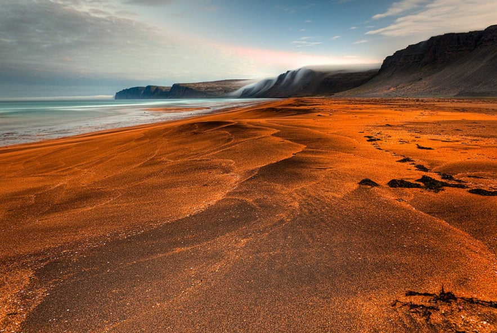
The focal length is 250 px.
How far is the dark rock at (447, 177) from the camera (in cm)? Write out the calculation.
Opposite edges: (438, 175), (455, 178)
Real span: about 38.5 cm
Span in pixels = sqrt((455 - 438)^2 + (178 - 175)^2) = 17 px
Distance = focal length * real span / span in pixels = 250 * 38.5 / 17 = 566.2 cm
